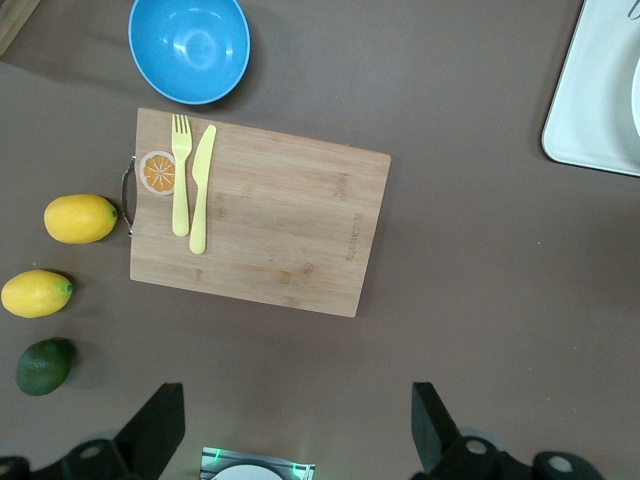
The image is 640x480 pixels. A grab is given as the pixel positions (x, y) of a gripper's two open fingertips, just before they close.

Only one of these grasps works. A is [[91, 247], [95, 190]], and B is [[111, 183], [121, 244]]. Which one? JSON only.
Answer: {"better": "A", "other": "slips"}

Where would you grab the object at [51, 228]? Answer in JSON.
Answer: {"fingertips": [[68, 186], [99, 247]]}

